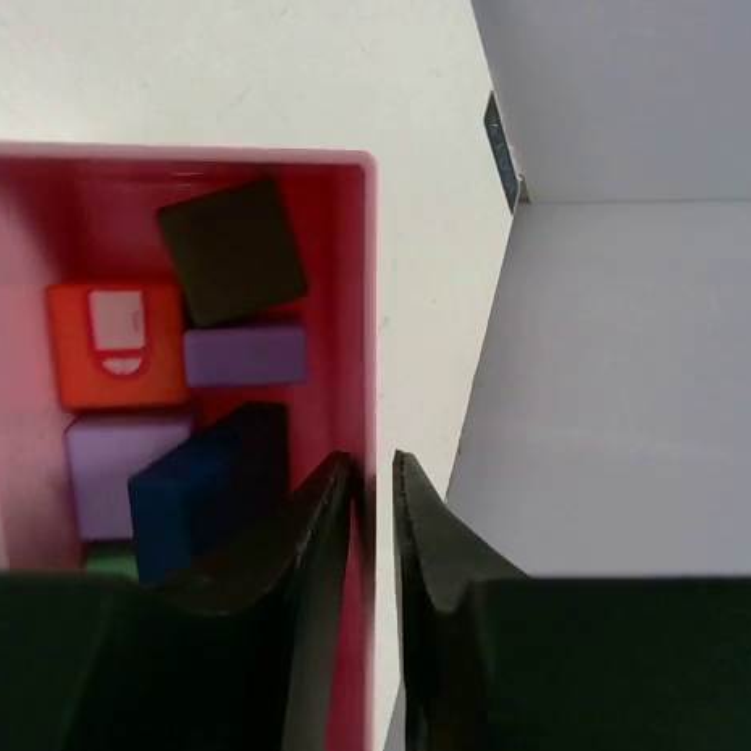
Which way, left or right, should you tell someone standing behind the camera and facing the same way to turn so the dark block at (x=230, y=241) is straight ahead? Left
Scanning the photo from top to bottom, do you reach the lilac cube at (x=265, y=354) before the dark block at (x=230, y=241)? No
